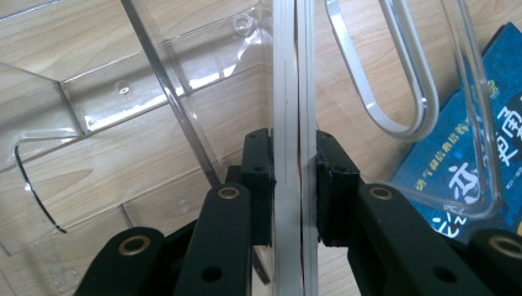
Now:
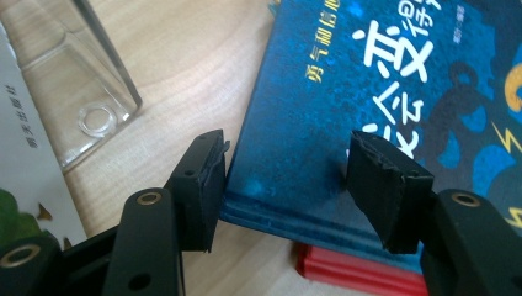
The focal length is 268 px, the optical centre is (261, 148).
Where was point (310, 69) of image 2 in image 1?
[419, 181]
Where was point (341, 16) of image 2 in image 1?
[448, 156]
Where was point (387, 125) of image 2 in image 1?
[445, 221]
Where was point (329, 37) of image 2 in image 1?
[436, 166]
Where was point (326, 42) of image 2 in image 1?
[434, 168]
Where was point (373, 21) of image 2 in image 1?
[465, 163]
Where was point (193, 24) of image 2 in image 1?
[362, 120]
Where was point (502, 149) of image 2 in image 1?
hidden
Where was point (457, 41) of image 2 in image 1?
[508, 187]
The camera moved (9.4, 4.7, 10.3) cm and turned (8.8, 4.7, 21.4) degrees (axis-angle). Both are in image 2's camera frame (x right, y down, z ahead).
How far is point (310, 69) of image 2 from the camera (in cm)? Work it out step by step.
Match in image 1: (419, 181)
Lens distortion: small
Corrected for the turn = (419, 181) rotated by (-8.8, -4.7, -21.4) degrees = (401, 165)
Shift in y = 165 − 69 = 96 px
Pixels from centre = 165 − 148 = 17 px
Depth = (focal length × move down − pixels from centre × move ahead) / shift = (268 × 4.7 − 17 × 10.3) / 96 = (1259.6 − 175.1) / 96 = 1084.5 / 96 = 11.3 cm
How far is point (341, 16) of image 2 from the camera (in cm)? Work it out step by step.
Match in image 1: (448, 156)
Lens distortion: small
Corrected for the turn = (448, 156) rotated by (-8.8, -4.7, -21.4) degrees = (415, 134)
Shift in y = 134 − 16 = 118 px
Pixels from centre = 134 − 148 = -14 px
Depth = (focal length × move down − pixels from centre × move ahead) / shift = (268 × 4.7 − (-14) × 10.3) / 118 = (1259.6 − (-144.2)) / 118 = 1403.8 / 118 = 11.9 cm
